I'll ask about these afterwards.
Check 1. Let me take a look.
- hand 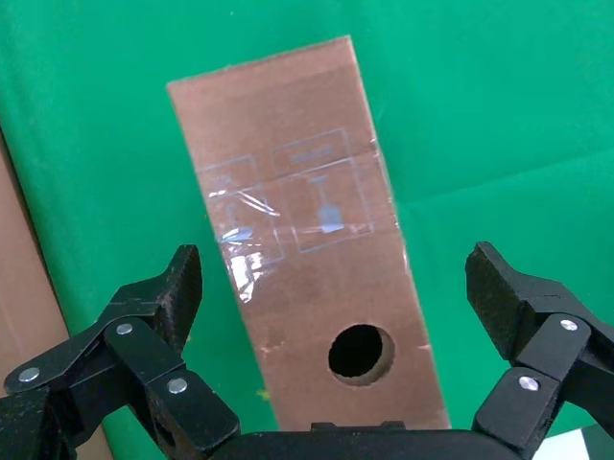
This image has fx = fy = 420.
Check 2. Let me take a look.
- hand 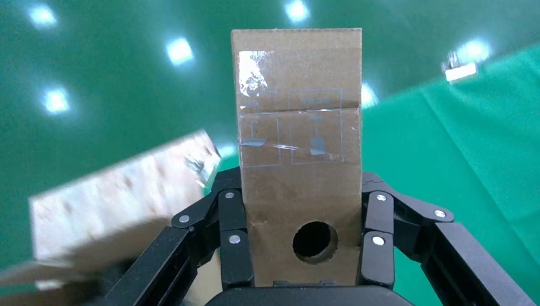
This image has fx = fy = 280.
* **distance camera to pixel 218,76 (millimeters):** 664
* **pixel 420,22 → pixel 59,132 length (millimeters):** 942
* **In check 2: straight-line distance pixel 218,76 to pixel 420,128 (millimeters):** 482
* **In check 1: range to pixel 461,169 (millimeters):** 369
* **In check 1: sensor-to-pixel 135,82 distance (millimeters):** 325
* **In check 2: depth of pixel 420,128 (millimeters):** 618
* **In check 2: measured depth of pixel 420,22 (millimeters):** 735
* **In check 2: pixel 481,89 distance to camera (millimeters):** 641
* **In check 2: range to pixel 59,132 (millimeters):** 630
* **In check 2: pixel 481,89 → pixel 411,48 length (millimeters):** 190
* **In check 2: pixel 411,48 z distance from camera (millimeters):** 710
